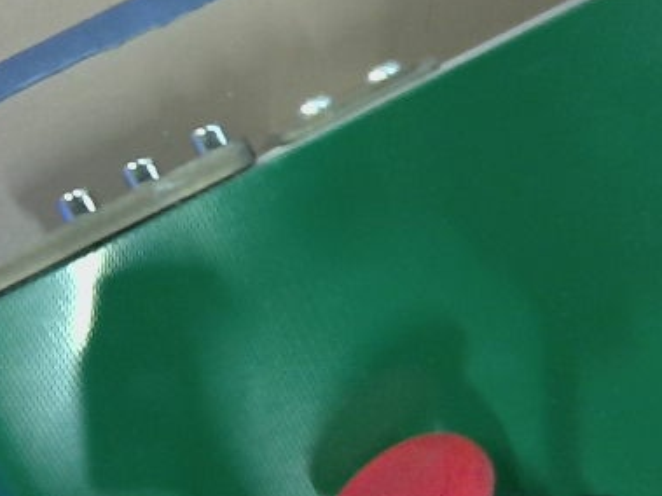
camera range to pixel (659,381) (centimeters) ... 16.7
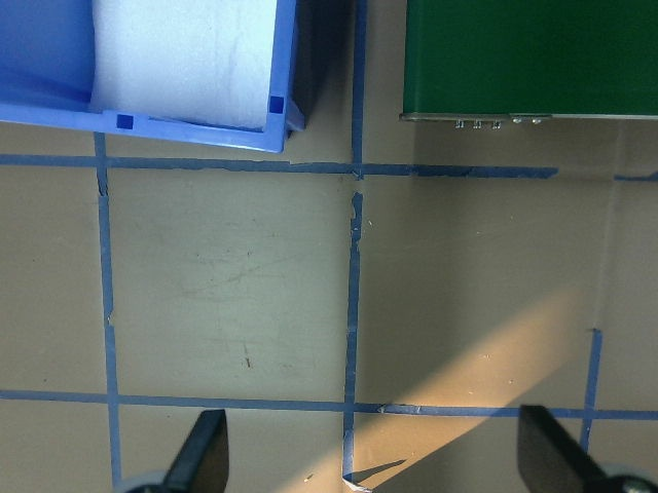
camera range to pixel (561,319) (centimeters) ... 46.6
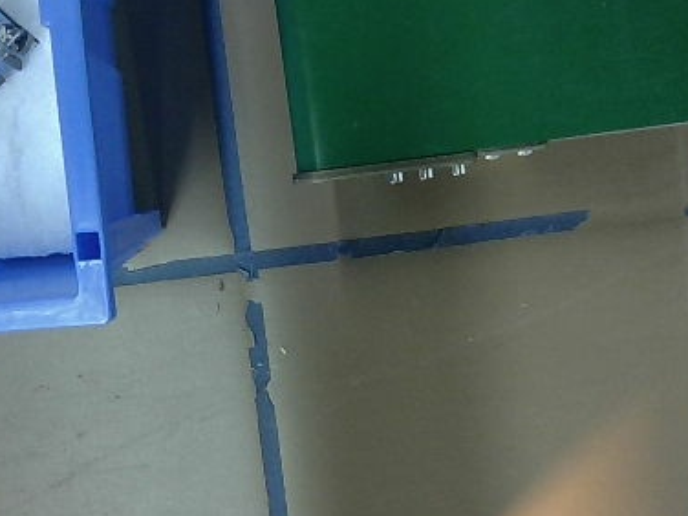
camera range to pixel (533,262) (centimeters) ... 46.6
